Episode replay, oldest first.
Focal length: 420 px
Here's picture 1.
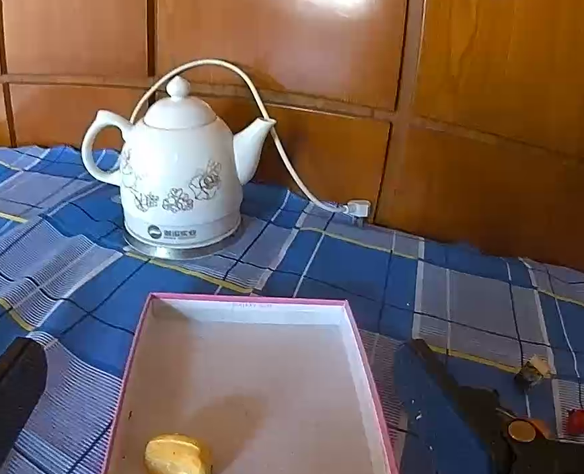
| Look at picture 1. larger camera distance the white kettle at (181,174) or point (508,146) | Point (508,146) |
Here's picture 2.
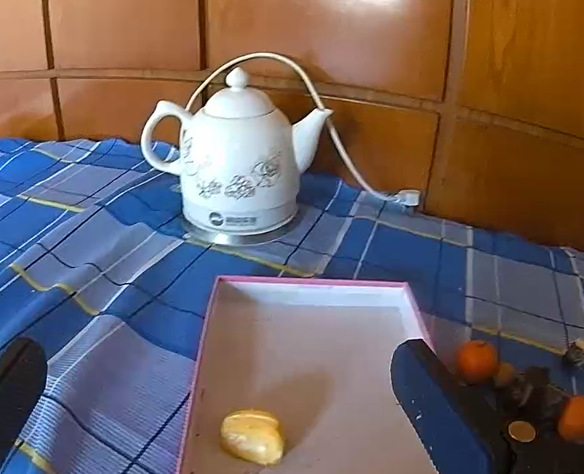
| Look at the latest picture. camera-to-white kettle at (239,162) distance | 45.2 centimeters |
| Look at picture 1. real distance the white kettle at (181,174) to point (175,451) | 28.8 centimeters |
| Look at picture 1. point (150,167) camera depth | 42.6 centimeters |
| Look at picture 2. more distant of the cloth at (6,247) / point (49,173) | Point (49,173) |
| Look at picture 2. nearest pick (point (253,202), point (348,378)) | Point (348,378) |
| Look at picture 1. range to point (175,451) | 23.6 centimeters |
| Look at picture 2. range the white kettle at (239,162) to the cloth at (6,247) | 33.1 centimeters |
